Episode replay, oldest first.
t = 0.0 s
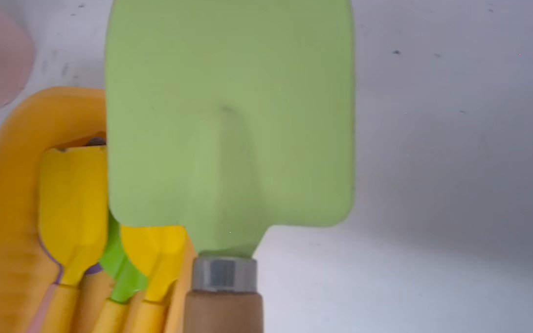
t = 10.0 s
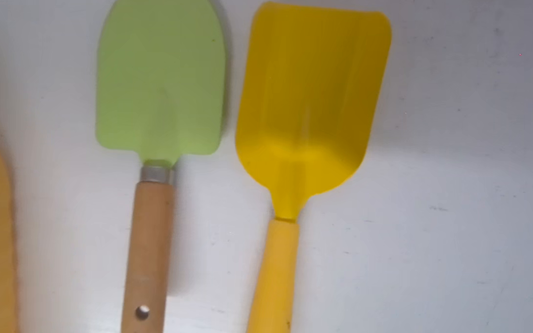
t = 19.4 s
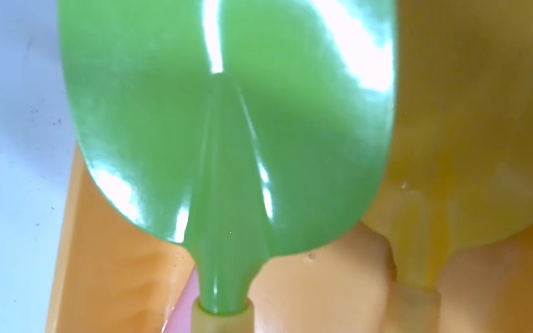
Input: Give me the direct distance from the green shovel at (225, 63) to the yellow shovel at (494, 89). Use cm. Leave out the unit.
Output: 10.6
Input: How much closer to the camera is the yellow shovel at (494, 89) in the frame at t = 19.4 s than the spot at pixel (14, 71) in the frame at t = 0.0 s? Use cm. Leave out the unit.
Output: 15.5
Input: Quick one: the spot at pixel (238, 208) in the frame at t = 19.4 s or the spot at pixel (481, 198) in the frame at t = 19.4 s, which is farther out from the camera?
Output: spot at pixel (481, 198) in the frame at t = 19.4 s
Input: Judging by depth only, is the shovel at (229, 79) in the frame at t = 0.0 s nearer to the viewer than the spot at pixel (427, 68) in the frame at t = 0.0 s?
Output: Yes.
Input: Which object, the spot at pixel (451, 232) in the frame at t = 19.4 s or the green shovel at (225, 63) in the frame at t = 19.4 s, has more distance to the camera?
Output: spot at pixel (451, 232) in the frame at t = 19.4 s
